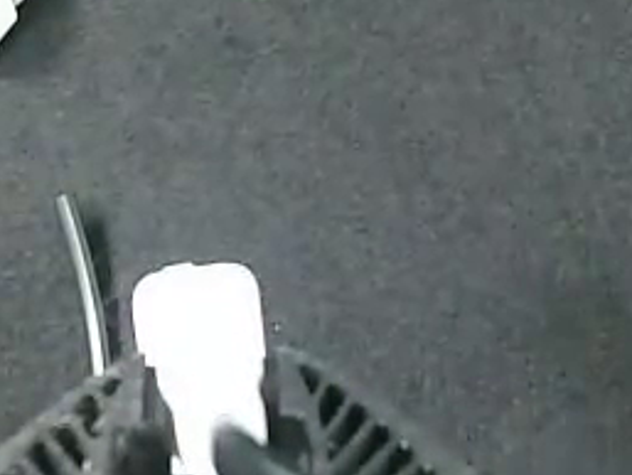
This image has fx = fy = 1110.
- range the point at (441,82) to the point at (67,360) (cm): 10.3
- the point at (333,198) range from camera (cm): 24.4
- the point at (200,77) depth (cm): 26.6
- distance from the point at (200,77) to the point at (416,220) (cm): 6.7
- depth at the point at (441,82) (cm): 25.3
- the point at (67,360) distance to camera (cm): 23.5
